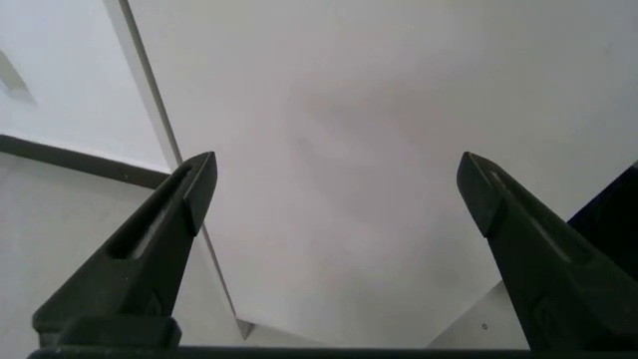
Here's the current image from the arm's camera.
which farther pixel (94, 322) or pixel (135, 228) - pixel (135, 228)
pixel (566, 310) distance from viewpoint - 7.1 centimeters
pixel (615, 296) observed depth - 6.6 centimeters
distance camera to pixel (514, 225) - 9.0 centimeters
